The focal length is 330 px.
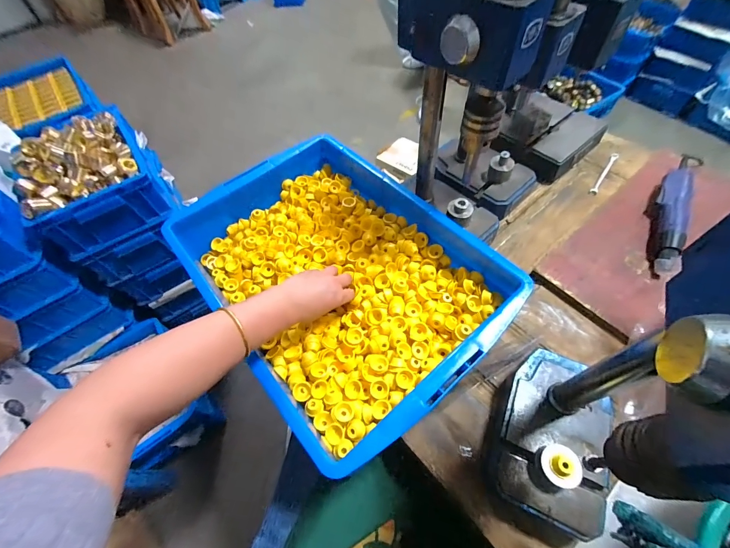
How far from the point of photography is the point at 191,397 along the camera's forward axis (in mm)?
303

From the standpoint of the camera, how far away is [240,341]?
340mm

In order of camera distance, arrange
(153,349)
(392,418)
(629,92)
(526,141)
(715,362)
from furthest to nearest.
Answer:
(629,92)
(526,141)
(392,418)
(153,349)
(715,362)

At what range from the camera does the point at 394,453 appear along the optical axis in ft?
1.655

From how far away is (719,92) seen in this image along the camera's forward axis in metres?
1.353

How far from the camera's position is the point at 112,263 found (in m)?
0.841

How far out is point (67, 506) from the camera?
184 mm

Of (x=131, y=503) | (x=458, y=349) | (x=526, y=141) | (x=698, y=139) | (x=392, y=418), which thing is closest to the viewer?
(x=392, y=418)

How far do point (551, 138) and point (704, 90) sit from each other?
137.1 centimetres

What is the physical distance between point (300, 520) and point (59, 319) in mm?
825

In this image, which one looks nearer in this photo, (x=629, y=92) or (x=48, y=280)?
(x=48, y=280)

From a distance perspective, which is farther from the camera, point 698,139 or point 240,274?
point 698,139

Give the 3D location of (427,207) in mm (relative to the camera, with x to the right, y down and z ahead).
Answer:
(102, -107, 526)

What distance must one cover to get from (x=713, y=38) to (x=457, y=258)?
1.741 m

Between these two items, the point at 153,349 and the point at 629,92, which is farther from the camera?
the point at 629,92

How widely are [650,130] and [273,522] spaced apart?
204.5 centimetres

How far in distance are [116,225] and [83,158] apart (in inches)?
6.25

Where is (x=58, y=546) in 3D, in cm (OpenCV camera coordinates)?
(-16.3, 14.5, 17.3)

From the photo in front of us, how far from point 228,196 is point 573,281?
1.988 ft

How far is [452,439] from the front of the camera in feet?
1.456

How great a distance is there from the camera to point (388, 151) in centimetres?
138.7

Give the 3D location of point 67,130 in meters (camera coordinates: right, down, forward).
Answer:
(-0.710, -0.343, 0.777)

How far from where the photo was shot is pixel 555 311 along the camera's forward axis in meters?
0.532
